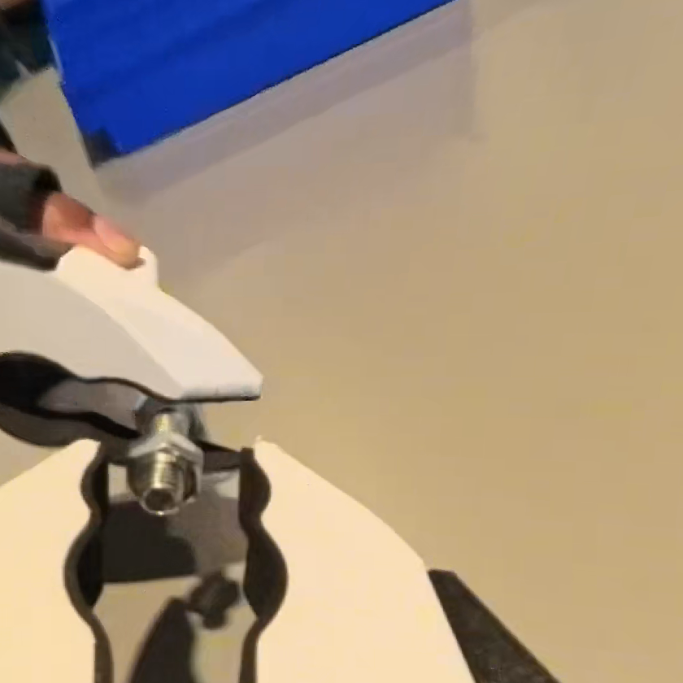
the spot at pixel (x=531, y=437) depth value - 0.23 m
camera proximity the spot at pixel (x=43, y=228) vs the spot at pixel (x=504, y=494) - the spot at pixel (x=43, y=228)
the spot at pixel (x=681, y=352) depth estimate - 0.25 m
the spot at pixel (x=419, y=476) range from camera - 0.22 m
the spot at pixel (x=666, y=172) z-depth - 0.33 m
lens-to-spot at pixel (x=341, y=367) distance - 0.27 m
